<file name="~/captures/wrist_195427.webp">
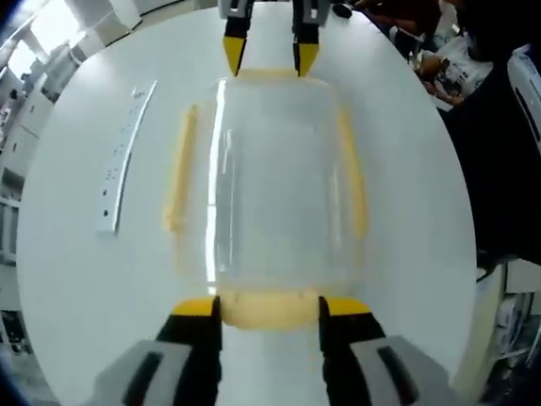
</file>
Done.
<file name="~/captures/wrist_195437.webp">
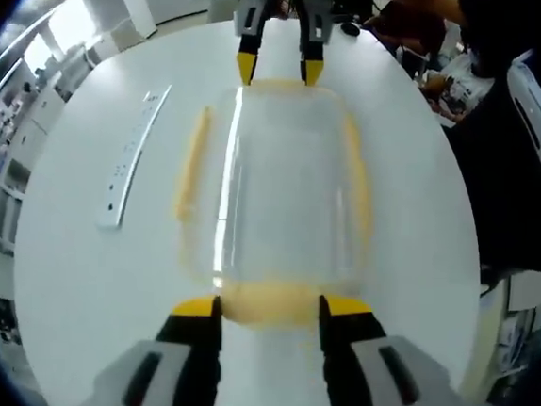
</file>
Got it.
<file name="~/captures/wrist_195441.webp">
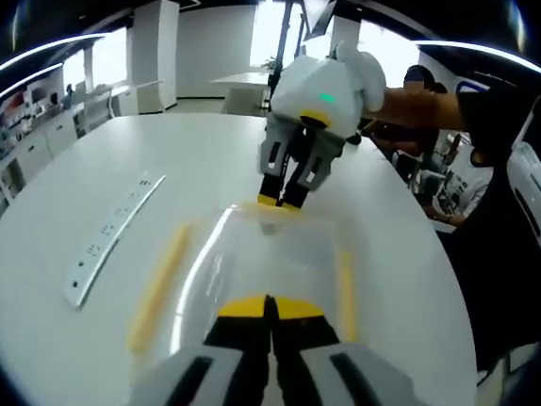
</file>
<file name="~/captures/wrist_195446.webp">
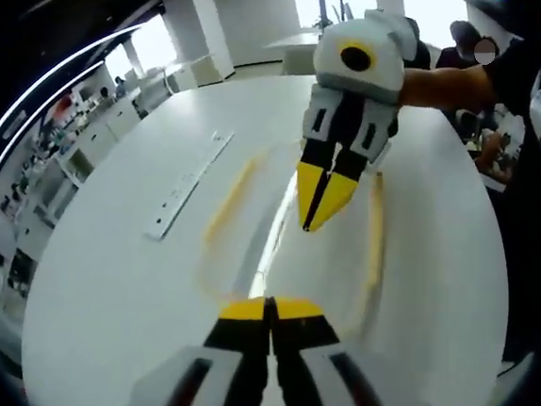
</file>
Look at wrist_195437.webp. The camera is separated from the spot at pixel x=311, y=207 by 22.5 centimetres.
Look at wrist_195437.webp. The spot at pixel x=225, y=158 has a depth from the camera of 25.0 centimetres.
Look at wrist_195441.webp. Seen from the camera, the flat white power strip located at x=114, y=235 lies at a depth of 22.7 centimetres.
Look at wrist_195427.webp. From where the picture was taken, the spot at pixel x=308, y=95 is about 26.8 centimetres away.
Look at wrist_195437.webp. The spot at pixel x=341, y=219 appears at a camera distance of 22.0 centimetres.
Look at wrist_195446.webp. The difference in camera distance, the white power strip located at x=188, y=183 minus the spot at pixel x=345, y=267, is 13.9 centimetres.
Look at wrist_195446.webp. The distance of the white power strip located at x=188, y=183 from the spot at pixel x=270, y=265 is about 22.3 centimetres.
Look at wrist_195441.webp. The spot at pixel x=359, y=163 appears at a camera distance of 49.9 centimetres.
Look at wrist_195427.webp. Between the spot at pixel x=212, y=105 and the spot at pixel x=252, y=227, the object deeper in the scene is the spot at pixel x=212, y=105.
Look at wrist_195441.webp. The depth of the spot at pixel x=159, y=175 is 35.3 centimetres.
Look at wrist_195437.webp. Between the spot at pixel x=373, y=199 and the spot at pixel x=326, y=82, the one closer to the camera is the spot at pixel x=373, y=199.
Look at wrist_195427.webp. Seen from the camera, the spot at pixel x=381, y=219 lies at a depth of 21.7 centimetres.
